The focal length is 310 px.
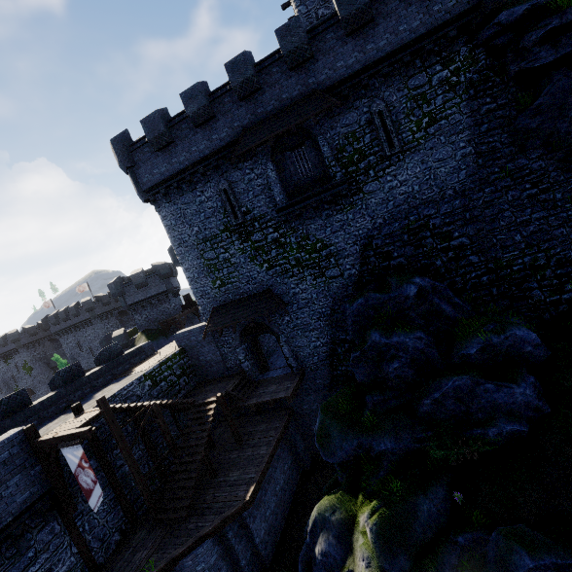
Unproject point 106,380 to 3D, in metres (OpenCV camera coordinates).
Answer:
(-11.34, 6.00, 20.06)

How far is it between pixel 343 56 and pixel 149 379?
20168 millimetres

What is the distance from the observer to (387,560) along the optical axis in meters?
10.9

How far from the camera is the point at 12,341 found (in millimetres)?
56828

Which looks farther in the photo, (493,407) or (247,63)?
(247,63)

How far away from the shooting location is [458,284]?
14.9m

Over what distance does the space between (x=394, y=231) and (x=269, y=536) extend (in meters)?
16.6

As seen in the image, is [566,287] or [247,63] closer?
[566,287]

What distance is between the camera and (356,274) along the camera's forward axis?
17.3 metres

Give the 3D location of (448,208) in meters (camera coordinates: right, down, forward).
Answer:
(7.90, -3.74, 14.84)

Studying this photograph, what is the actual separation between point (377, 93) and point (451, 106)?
348 centimetres

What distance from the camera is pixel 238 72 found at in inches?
624

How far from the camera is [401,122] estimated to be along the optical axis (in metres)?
14.9

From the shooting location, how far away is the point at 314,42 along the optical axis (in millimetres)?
14940

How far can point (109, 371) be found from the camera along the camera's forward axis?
2041cm

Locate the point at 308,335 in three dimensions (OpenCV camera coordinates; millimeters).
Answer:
(1409, 3007, 19056)

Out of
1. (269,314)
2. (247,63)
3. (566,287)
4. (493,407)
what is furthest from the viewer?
(269,314)

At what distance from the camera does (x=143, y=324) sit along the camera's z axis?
124 feet

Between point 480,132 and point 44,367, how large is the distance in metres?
74.3

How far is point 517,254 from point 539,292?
194 centimetres

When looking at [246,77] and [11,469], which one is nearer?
[11,469]

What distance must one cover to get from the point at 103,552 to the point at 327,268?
1676 centimetres

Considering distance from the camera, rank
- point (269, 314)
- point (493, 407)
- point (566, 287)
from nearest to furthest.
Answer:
1. point (493, 407)
2. point (566, 287)
3. point (269, 314)
